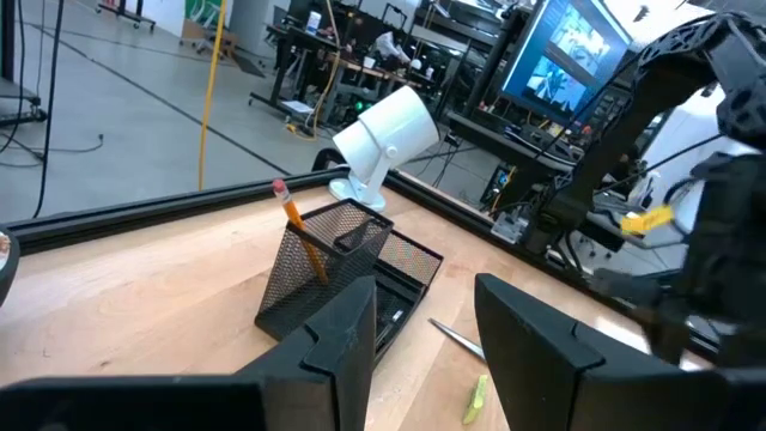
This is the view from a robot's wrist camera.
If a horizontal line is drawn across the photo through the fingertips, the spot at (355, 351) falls below it.
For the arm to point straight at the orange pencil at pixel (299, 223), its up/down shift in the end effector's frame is 4.6 cm down.
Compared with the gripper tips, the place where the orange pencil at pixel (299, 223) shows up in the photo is higher.
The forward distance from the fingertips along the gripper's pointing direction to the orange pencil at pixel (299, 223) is 17.5 cm.
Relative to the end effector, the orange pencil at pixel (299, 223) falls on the left.
